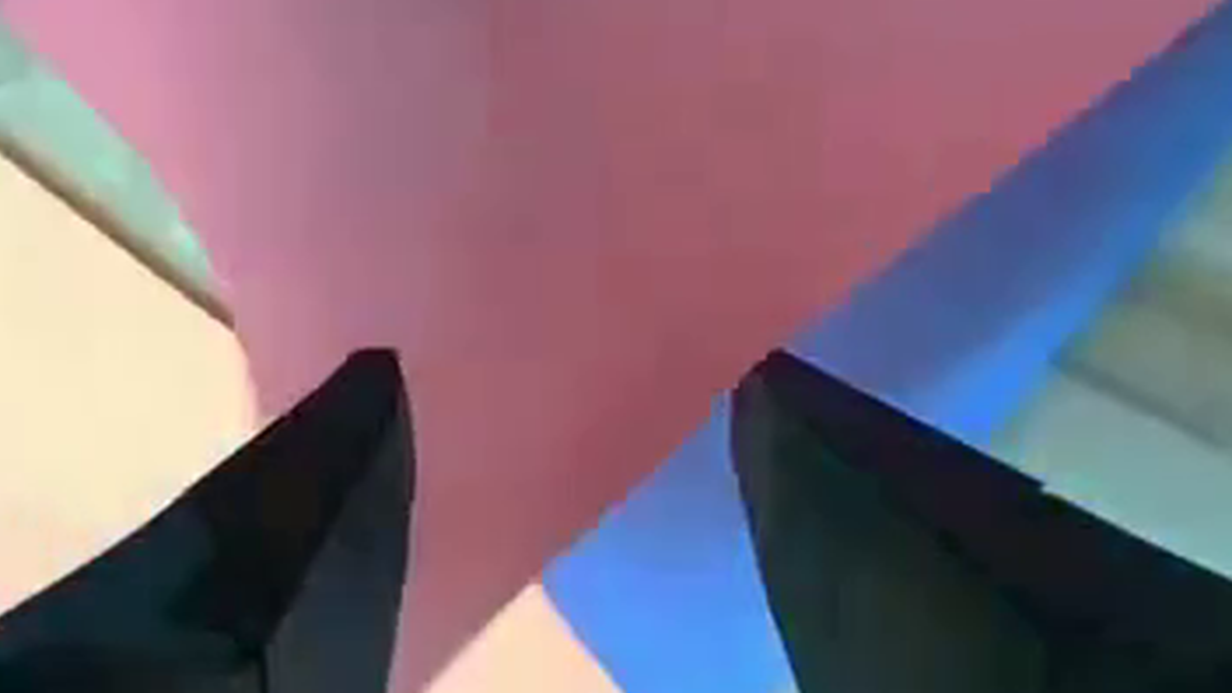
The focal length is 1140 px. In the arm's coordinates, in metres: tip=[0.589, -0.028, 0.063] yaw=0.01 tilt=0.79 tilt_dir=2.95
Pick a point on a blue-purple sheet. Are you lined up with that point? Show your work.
Blue-purple sheet: at (1013, 278)
Where the gripper would land if it went straight down: (872, 287)
Error right in the image ≈ 0.018 m
Error up in the image ≈ 0.005 m
Image right, in the arm's axes = (cos(yaw), sin(yaw)) = (cos(0.01), sin(0.01)) = (1.000, 0.010)
Image up, in the arm's axes = (-sin(yaw), cos(yaw)) = (-0.010, 1.000)
Move = error right × image right + error up × image up = 0.018 × (1.000, 0.010) + 0.005 × (-0.010, 1.000) = (0.018, 0.005) m
New position = tip + move = (0.589, -0.028) + (0.018, 0.005) = (0.607, -0.023) m
Length of the move = √(0.018² + 0.005²) = 0.019 m
Lined up (within 0.02 m)? 0.019 < 0.02, so yes
